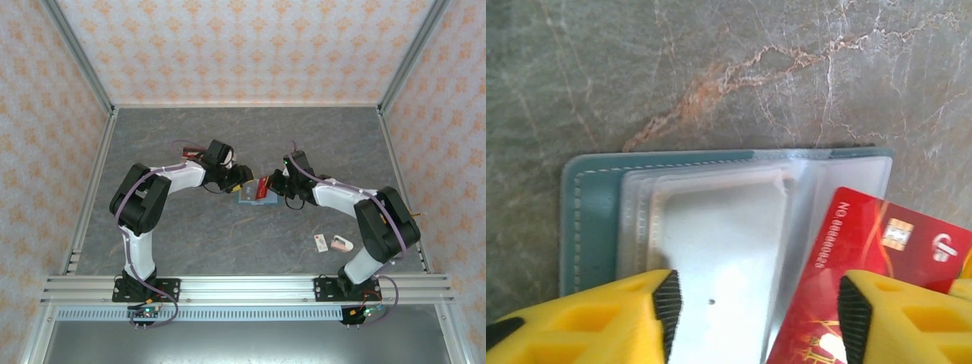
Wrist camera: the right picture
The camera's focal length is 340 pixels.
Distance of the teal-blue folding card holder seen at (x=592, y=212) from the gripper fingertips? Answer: approx. 4.8 cm
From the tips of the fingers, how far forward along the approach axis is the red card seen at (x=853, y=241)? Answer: approx. 2.6 cm
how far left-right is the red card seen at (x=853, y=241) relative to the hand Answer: right by 3.4 cm
